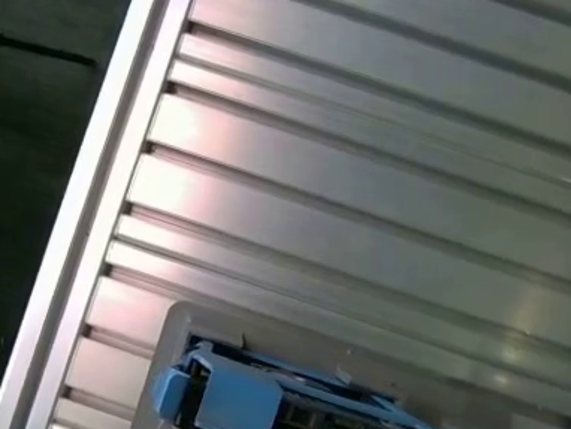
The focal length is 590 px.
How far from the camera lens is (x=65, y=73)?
1206mm

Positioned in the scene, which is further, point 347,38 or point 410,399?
point 347,38

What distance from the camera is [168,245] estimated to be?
0.360m

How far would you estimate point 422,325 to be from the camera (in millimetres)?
367

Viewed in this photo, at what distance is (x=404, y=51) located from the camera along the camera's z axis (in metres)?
0.386

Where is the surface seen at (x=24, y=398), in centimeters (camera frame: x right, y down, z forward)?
(-16.1, 11.3, 34.1)

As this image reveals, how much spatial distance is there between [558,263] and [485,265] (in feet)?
0.149

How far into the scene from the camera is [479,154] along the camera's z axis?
15.05 inches

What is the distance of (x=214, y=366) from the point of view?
7.92 inches

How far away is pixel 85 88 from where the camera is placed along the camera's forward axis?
1204 mm

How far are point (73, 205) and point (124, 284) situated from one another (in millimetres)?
58

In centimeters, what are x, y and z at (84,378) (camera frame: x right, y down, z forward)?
(-12.3, 10.0, 34.4)

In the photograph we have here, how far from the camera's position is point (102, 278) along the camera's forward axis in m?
0.354

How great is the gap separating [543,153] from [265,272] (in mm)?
187

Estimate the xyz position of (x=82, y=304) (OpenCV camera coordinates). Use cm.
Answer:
(-12.4, 5.5, 34.9)

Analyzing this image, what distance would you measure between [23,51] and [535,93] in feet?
3.619

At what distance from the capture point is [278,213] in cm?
36.8

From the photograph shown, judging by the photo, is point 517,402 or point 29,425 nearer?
point 29,425

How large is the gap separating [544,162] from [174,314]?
0.246 metres

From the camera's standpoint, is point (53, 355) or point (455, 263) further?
point (455, 263)
